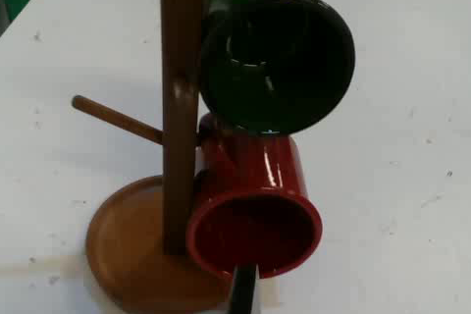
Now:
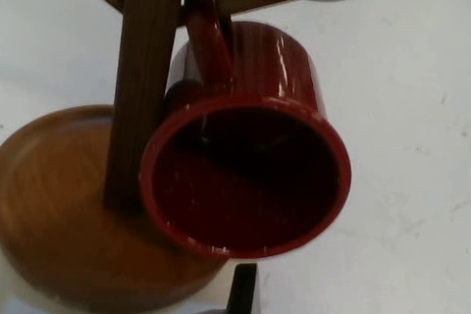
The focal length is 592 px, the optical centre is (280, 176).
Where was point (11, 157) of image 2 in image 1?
[98, 228]
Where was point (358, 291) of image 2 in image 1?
[348, 285]
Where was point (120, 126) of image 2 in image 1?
[169, 207]
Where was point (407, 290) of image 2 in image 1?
[384, 279]
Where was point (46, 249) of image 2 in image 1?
[133, 289]
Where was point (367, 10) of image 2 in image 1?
hidden
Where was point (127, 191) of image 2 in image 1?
[178, 243]
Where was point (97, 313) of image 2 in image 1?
out of view
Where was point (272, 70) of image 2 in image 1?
[260, 162]
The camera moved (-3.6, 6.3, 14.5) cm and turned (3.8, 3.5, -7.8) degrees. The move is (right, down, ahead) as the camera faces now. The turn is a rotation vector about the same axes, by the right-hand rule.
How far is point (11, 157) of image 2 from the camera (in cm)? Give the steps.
Match in image 1: (98, 228)
Lens distortion: small
Corrected for the turn = (98, 228) rotated by (-3.8, -3.5, 7.8) degrees = (48, 241)
Shift in y = 241 - 157 = 84 px
Pixels from centre = 241 - 176 = 65 px
Depth = (focal length × move down - pixels from centre × move ahead) / shift = (592 × 6.3 - 65 × 14.5) / 84 = (3729.6 - 942.5) / 84 = 2787.1 / 84 = 33.2 cm
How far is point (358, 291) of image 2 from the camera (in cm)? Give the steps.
Match in image 1: (348, 285)
Lens distortion: small
Corrected for the turn = (348, 285) rotated by (-3.8, -3.5, 7.8) degrees = (294, 331)
Shift in x = 294 - 358 = -64 px
Pixels from centre = 294 - 280 = 14 px
Depth = (focal length × move right - pixels from centre × move ahead) / shift = (592 × (-3.6) - 14 × 14.5) / (-64) = (-2131.2 - 203) / (-64) = -2334.2 / (-64) = 36.5 cm
